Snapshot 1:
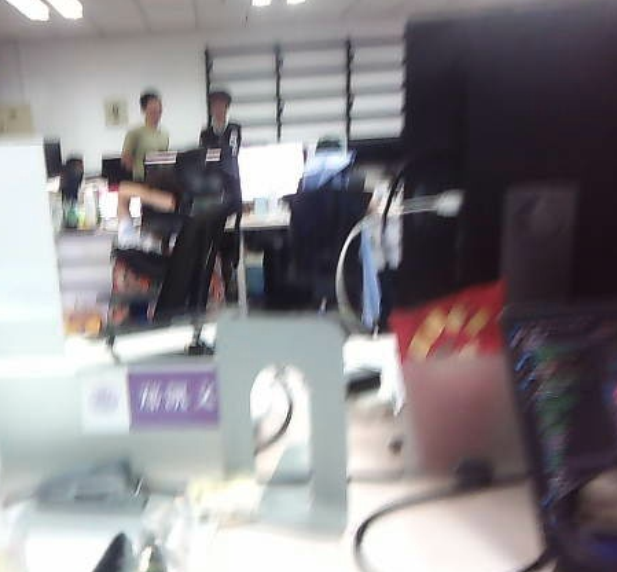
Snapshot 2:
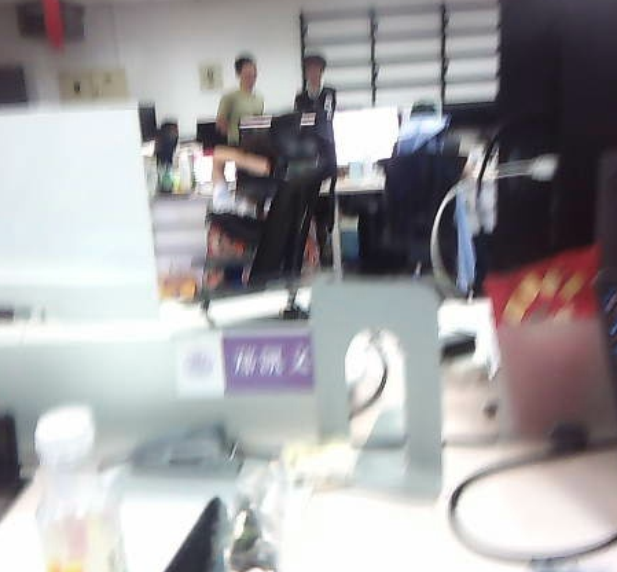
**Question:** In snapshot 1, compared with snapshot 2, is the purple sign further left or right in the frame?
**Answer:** Left.

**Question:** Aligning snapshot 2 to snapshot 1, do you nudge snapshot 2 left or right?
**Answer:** Left.

